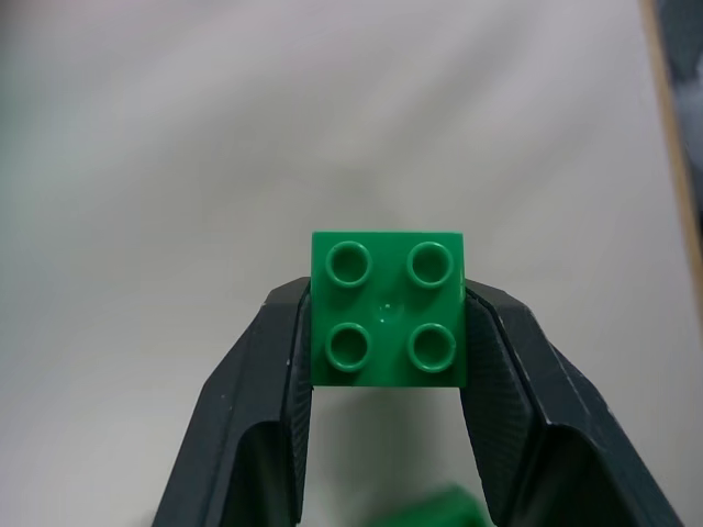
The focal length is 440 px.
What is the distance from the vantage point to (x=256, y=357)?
68mm

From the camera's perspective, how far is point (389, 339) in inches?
3.40

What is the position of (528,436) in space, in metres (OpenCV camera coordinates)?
(0.025, 0.024, 0.061)

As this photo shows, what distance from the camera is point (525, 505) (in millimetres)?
67

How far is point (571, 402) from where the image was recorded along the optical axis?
61mm

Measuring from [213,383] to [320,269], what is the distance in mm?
32

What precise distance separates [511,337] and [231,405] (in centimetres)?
4.5

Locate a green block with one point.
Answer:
(387,307)

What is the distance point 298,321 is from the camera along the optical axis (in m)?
0.08

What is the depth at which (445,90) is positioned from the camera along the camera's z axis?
0.451ft

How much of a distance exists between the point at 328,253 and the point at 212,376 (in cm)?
3.3

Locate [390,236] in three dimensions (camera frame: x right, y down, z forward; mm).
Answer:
(8, -6, 89)

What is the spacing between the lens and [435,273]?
0.285ft

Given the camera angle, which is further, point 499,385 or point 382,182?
point 382,182

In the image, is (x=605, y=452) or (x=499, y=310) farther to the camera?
(x=499, y=310)

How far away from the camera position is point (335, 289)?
8.7 centimetres

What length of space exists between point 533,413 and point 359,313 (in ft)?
0.12
